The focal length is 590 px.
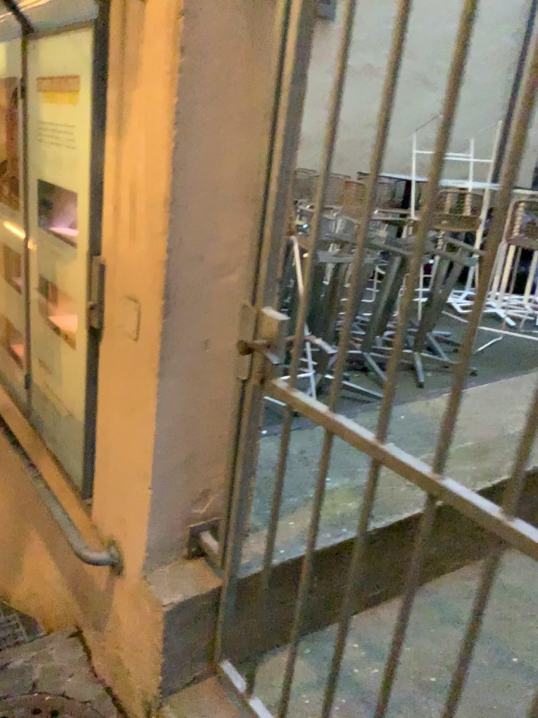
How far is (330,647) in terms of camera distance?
5.76 feet

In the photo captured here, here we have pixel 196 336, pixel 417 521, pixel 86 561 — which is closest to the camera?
pixel 196 336

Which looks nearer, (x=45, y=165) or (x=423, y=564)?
(x=45, y=165)

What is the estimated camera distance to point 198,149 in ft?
4.12

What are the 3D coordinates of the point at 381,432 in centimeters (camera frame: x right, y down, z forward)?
(32, 23, 167)

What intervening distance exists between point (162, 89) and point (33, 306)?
3.56 ft

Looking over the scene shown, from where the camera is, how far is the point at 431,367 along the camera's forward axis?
11.2 feet

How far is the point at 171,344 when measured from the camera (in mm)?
1386

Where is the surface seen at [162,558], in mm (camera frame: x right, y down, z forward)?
(-277, 543, 1562)

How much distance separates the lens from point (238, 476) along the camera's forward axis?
4.56ft

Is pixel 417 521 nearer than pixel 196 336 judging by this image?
No

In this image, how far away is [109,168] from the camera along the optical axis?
4.74 ft

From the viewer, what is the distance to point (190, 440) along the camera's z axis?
4.94 ft

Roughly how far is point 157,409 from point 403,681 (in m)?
1.06

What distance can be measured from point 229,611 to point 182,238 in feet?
3.22

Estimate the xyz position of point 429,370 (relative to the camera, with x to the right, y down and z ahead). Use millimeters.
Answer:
(917, 109, 3393)

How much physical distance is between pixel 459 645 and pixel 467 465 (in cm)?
65

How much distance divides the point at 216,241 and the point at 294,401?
415 millimetres

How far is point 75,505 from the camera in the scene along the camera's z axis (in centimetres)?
181

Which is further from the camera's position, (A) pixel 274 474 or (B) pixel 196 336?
(B) pixel 196 336

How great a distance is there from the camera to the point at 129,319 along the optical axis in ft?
4.71

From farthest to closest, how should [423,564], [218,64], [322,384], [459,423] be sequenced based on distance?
1. [322,384]
2. [459,423]
3. [423,564]
4. [218,64]

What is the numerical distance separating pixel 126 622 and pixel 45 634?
2.67 feet
